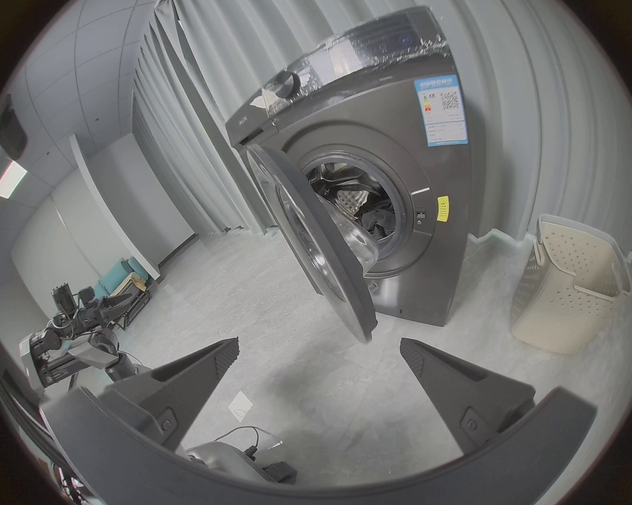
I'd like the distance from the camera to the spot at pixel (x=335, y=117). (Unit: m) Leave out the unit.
0.288
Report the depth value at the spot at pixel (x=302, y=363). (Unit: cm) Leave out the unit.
63.5
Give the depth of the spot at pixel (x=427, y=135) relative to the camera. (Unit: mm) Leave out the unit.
227
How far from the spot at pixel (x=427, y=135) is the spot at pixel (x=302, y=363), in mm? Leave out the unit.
810
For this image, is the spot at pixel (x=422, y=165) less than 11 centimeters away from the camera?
nope
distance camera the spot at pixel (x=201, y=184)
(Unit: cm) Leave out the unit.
184.1
